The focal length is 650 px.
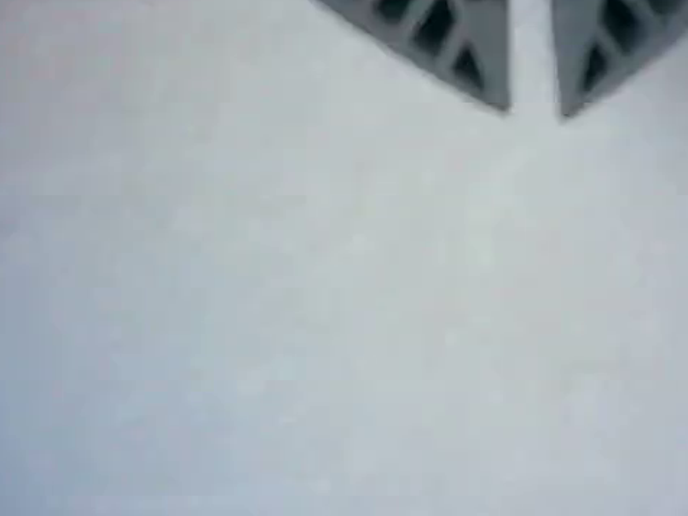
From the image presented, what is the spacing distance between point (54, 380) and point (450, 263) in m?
0.110

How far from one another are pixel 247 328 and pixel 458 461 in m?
0.064

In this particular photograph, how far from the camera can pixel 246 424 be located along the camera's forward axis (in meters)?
0.166

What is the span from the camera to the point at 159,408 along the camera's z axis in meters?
0.167

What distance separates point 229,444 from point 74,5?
15.9 centimetres

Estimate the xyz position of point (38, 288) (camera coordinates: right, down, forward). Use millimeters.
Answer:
(-84, 8, 179)

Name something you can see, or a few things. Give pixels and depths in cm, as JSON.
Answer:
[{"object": "white paper", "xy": [301, 359], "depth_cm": 17.3}]

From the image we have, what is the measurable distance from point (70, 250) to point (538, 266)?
132mm

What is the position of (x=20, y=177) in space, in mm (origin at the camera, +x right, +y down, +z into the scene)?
(-97, -24, 194)

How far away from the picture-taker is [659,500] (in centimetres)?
16.0

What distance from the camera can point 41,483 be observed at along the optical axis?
0.520ft

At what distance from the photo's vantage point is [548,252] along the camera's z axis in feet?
0.611

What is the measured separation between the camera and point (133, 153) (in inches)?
7.79

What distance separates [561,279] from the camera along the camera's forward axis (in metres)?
0.183

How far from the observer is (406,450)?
16.4 cm
